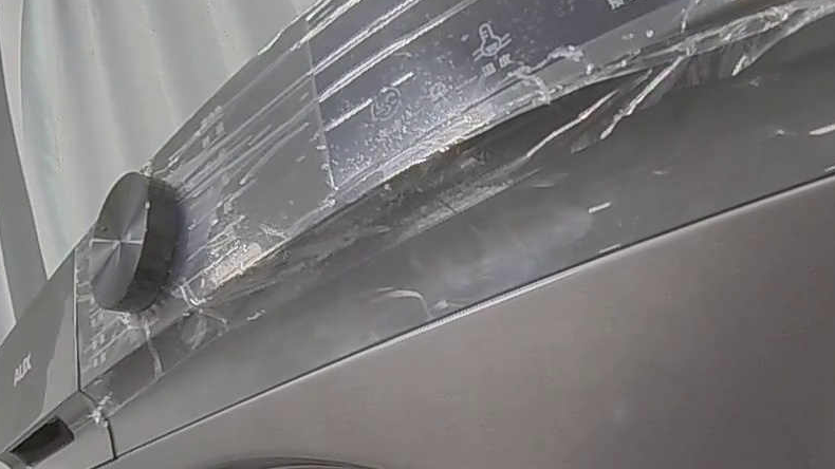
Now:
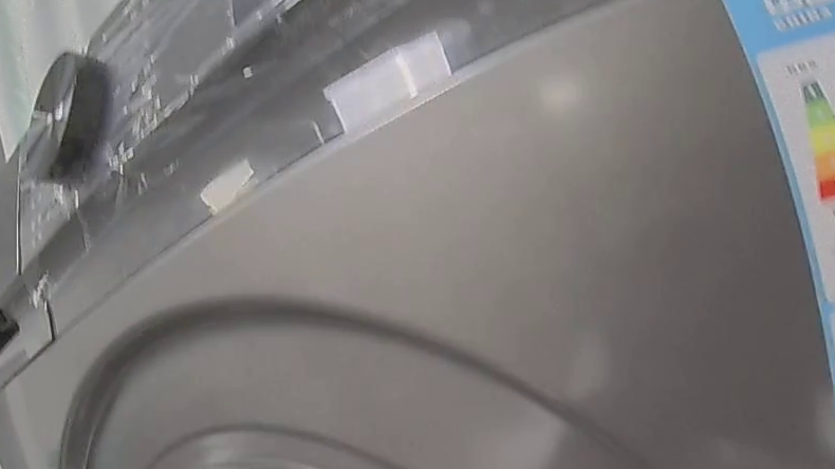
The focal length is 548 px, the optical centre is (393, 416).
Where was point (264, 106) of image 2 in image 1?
[363, 267]
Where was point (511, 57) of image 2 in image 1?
[633, 252]
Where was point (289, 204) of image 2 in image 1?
[380, 370]
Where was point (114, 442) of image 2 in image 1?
out of view
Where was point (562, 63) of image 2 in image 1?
[684, 260]
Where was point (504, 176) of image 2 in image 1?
[623, 375]
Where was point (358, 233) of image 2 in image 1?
[465, 412]
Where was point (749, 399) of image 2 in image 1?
out of view
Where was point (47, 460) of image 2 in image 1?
out of view
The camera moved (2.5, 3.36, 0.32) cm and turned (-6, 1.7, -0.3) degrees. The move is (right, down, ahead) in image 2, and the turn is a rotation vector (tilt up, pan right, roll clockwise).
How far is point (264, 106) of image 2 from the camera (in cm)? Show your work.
Match in image 1: (363, 267)
Lens distortion: too large to triangulate
Estimated depth: about 14.9 cm
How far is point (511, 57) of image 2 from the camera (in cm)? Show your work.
Match in image 1: (633, 252)
Lens distortion: too large to triangulate
Estimated depth: about 11.0 cm
